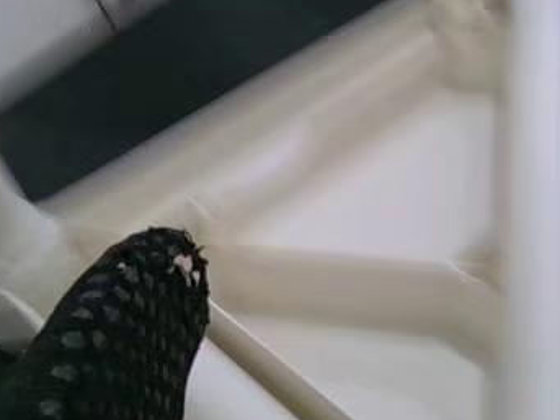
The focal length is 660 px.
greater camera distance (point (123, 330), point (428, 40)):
point (428, 40)
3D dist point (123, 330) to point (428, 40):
0.357 meters
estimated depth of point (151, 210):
0.303 meters
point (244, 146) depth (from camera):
0.337 meters
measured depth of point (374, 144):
0.353 meters
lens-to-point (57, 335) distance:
0.074 meters
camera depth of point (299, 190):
0.328 meters
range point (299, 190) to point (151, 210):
0.073 meters
